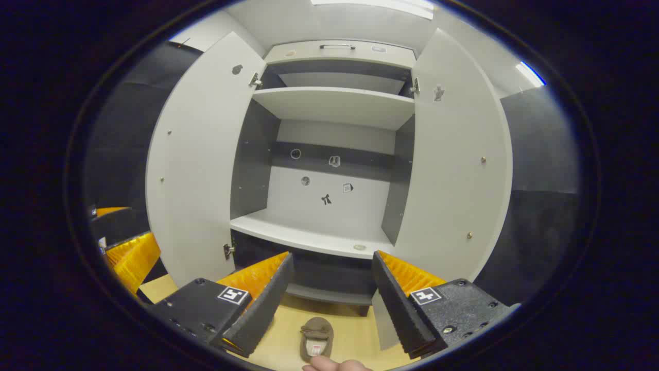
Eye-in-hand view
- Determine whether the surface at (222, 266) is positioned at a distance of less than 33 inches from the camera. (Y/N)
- Y.
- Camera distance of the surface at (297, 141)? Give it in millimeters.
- 675 millimeters.
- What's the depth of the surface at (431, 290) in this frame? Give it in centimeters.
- 6.2 centimeters.
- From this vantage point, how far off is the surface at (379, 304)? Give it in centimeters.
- 31.3 centimeters.
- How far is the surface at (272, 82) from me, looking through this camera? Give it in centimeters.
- 46.2 centimeters.
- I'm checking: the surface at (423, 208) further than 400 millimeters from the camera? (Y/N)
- N.
